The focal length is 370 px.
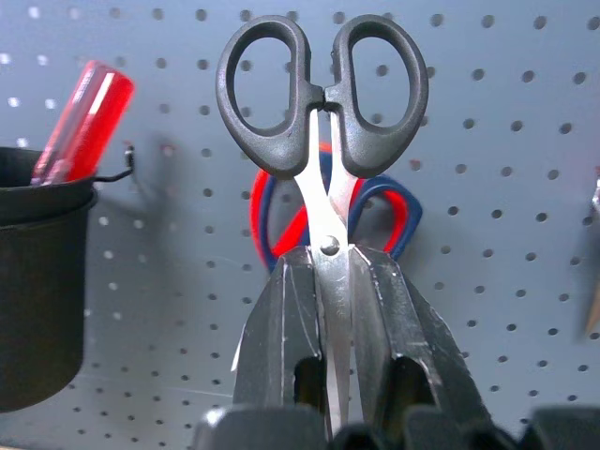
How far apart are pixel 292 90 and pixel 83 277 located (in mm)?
152

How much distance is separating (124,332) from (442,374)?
0.864ft

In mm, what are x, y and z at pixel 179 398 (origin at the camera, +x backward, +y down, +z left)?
(-284, 133, 93)

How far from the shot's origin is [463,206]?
208mm

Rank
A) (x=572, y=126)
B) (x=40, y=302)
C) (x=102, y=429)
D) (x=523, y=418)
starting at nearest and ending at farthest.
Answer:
(x=40, y=302) → (x=572, y=126) → (x=523, y=418) → (x=102, y=429)

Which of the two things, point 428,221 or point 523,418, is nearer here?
point 428,221

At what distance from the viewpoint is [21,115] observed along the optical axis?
223mm

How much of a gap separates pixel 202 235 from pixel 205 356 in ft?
0.310

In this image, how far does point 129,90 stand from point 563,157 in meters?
0.227

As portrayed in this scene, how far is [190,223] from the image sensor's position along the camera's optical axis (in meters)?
0.232

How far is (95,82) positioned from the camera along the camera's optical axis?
173 mm

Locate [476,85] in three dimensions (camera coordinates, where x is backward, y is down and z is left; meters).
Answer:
(-0.189, -0.074, -0.091)

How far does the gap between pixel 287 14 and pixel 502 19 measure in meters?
0.107

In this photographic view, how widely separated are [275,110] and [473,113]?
10.6 centimetres

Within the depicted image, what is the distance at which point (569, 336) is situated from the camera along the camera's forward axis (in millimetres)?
227

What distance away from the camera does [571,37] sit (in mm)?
178

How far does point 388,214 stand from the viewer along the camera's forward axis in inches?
8.24

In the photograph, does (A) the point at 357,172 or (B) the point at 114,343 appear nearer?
(A) the point at 357,172

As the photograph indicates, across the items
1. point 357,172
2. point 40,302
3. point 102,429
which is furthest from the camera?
point 102,429

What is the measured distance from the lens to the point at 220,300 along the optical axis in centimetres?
24.8

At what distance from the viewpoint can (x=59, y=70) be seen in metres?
0.212

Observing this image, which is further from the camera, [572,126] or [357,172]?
[572,126]

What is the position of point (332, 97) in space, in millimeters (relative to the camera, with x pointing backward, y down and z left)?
(-106, -37, -9)
